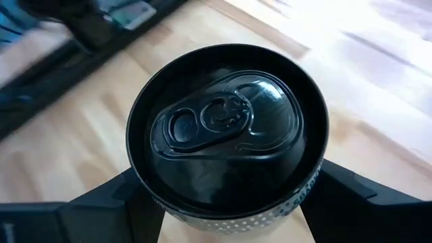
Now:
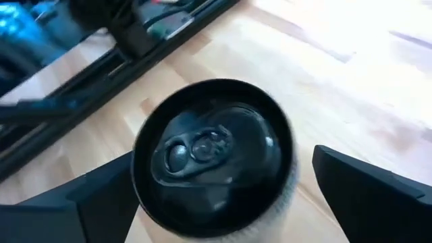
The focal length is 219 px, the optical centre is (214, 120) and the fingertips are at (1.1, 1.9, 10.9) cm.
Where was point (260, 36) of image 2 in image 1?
[220, 27]
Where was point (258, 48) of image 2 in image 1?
[218, 40]
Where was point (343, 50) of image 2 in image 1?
[298, 45]
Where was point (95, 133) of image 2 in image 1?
[53, 129]
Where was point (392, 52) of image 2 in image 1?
[341, 51]
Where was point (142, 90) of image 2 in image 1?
[103, 82]
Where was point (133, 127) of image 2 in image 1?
[94, 121]
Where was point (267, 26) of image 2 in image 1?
[227, 18]
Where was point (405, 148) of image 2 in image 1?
[343, 139]
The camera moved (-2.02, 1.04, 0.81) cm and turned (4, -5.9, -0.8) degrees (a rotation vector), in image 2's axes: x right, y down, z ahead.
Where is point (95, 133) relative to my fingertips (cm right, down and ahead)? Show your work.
Match in image 1: (53, 129)
Lens distortion: small, but the shift is too small to rely on once the turn is undone
Depth ≈ 28.8 cm
Right of the camera ≈ -15.8 cm
Down from the camera ≈ 1.8 cm
From the fingertips = (right, down, depth) − fingertips = (-15.8, 1.8, 28.8) − (1.1, 1.9, 10.9) = (-16.9, -0.1, 17.9) cm
Is that point where the fingertips would close? no
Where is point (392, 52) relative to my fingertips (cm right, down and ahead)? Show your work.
Match in image 1: (341, 51)
Lens distortion: small, but the shift is too small to rely on once the turn is undone
Depth ≈ 23.9 cm
Right of the camera ≈ 19.7 cm
Down from the camera ≈ -7.5 cm
From the fingertips = (right, down, depth) − fingertips = (19.7, -7.5, 23.9) − (1.1, 1.9, 10.9) = (18.6, -9.4, 13.0) cm
Is that point where the fingertips would close? no
